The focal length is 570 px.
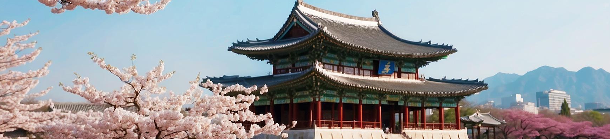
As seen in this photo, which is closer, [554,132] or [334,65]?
[334,65]

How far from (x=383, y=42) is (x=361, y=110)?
781 centimetres

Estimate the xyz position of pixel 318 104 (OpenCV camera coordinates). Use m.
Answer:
(0.72, 1.91, 31.15)

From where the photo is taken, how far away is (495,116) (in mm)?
74243

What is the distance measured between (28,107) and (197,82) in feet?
20.6

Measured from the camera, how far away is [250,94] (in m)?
33.4

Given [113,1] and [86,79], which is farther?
[86,79]

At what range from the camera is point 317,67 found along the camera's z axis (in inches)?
1159

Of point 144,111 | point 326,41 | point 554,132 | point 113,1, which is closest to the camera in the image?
point 113,1

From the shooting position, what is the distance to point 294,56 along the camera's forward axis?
114 feet

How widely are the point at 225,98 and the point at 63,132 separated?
4.06m

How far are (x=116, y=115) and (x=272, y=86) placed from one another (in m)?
19.5

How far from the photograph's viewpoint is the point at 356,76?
3502cm

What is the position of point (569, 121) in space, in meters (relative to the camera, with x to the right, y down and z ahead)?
(32.88, 6.43, 70.27)

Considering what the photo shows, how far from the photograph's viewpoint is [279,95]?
33708mm

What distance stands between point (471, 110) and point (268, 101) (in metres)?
48.2

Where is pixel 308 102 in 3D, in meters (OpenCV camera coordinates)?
(0.24, 2.01, 34.19)

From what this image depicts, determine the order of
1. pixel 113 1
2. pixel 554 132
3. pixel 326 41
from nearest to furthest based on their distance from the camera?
pixel 113 1, pixel 326 41, pixel 554 132

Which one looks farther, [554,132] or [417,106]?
[554,132]

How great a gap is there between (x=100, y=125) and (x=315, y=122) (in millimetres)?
18298

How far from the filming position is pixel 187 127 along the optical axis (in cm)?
1306

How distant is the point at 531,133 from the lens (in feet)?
208

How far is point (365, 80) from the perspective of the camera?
3464 centimetres
